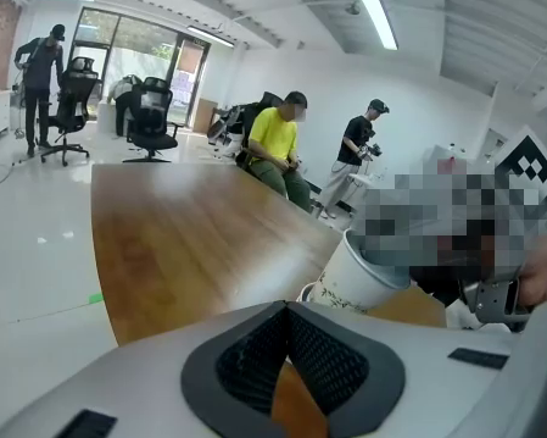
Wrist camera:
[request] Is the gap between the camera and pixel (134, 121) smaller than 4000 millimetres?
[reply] Yes
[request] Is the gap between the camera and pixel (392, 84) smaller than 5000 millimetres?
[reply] Yes
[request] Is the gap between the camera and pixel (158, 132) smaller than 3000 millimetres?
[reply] Yes
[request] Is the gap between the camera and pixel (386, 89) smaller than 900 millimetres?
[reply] No
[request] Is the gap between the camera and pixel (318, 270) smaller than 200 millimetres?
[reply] No
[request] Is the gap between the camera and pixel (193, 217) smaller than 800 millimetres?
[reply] Yes
